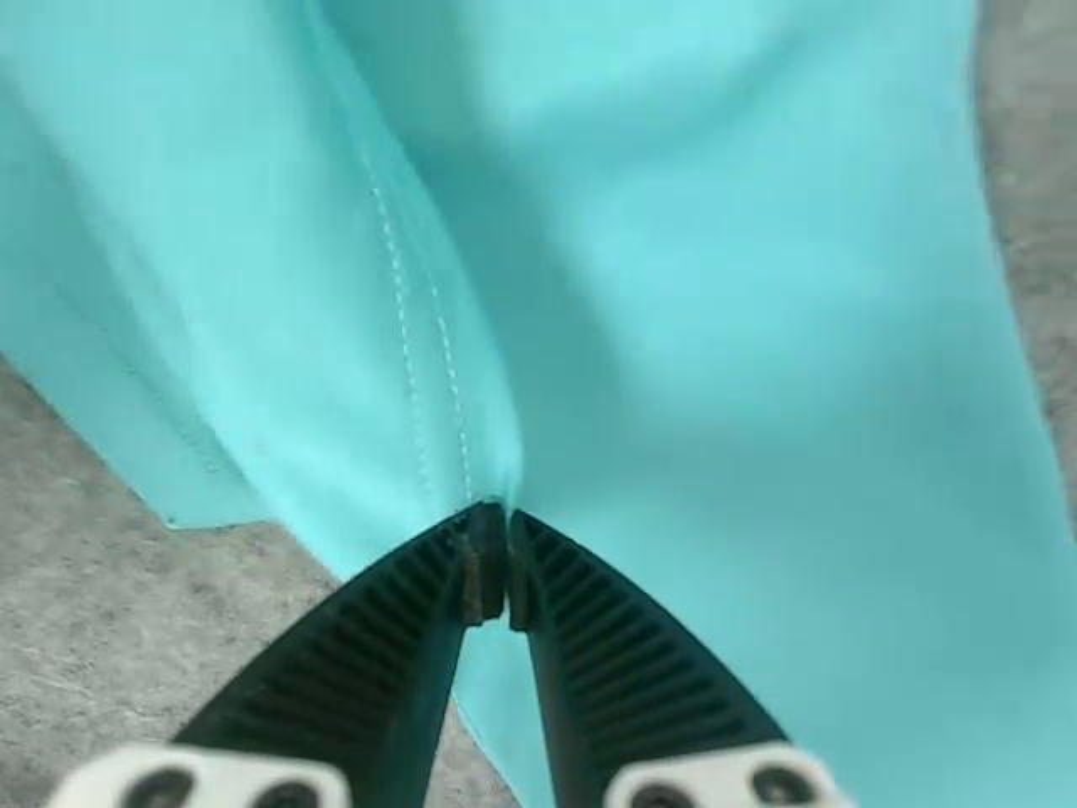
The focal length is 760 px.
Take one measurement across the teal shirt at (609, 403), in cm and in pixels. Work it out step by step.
Actual size ≈ 21.3 cm
Endpoints: (49, 403), (1037, 403)
Size in pixels = 1037 - 49 = 988 px
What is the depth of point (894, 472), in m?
0.159
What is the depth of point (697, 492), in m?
0.161
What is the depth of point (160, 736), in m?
0.218
